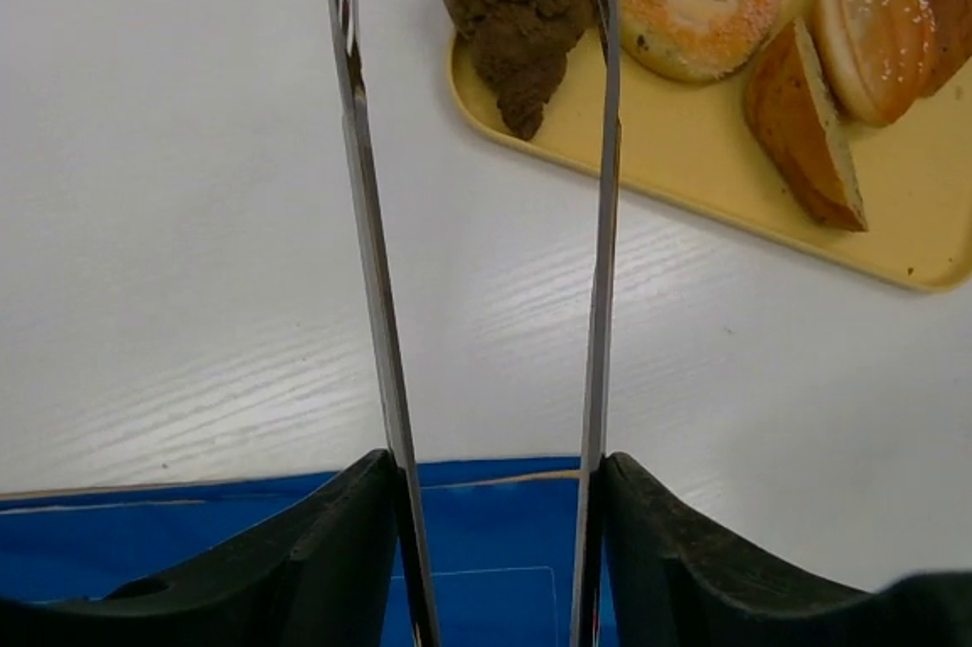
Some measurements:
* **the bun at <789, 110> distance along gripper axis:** 21.4 cm
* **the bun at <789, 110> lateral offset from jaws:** 13.0 cm to the right
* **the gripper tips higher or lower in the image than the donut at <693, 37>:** lower
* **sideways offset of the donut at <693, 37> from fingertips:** 8.4 cm to the right
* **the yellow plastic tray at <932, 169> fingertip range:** 34.2 cm
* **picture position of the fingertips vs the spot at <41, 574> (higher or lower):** higher
